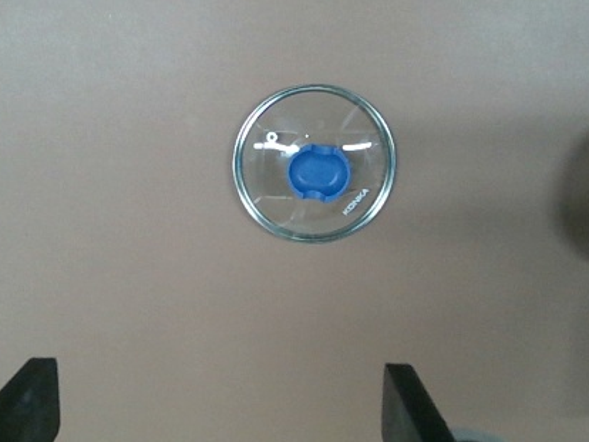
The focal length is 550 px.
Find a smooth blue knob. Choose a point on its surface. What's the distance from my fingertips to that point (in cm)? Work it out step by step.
Where the fingertips would meet: at (221, 394), depth ~ 16.4 cm
Smooth blue knob: at (319, 166), depth ~ 53.7 cm
Forward = object depth - fingertip depth = 53.7 - 16.4 = 37.3 cm
Right of the fingertips ~ 7.2 cm
Down from the fingertips ~ -8.1 cm
Straight-line distance = sqrt(forward**2 + right**2 + down**2) = sqrt(37.3**2 + 7.2**2 + (-8.1)**2) = 38.8 cm
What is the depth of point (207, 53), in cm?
57.6
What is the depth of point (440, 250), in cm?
61.4
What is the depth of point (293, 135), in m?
0.591
